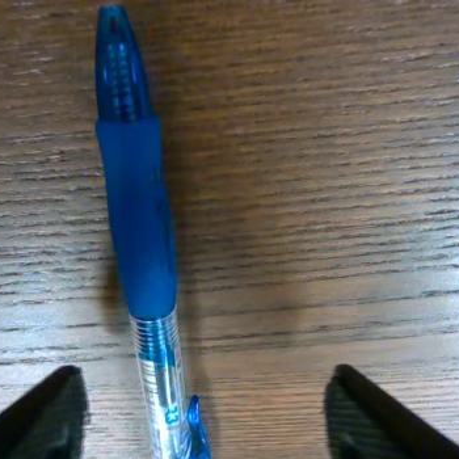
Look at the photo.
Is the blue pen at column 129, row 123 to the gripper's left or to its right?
left
